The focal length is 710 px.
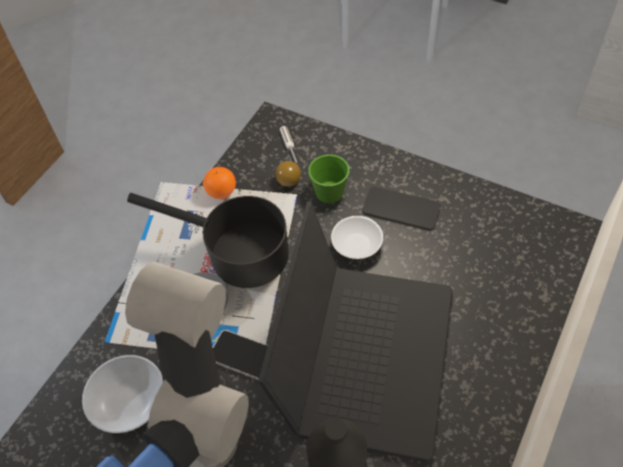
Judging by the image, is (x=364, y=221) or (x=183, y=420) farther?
(x=364, y=221)

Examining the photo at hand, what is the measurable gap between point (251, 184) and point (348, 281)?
1.119ft

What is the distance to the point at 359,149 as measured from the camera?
165.7 centimetres

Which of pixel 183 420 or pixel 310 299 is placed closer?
pixel 183 420

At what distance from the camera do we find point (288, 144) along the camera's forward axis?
1.653m

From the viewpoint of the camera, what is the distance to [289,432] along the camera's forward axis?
4.190ft

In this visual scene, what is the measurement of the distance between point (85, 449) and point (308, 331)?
0.453 m

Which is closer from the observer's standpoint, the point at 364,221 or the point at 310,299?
the point at 310,299

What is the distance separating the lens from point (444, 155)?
2.797 metres

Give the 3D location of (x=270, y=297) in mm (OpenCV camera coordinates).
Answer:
(-83, 130, 1438)

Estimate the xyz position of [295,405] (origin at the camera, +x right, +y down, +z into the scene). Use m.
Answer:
(-0.028, 0.300, 1.238)

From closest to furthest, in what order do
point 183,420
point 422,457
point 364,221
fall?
point 183,420 < point 422,457 < point 364,221

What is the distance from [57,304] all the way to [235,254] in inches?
48.93

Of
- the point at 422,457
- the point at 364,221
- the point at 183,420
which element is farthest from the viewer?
the point at 364,221

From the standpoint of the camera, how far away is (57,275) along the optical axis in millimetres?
2555

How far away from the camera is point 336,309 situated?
1404mm

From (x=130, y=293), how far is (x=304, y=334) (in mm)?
405

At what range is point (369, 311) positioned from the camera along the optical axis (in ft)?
4.579

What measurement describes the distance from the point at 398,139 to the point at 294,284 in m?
1.746

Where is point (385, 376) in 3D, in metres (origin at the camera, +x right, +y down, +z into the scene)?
(0.137, 0.265, 1.316)

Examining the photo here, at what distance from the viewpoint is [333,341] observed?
1.362 metres

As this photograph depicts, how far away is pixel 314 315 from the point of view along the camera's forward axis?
132.8cm

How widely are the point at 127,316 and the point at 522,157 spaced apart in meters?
2.141
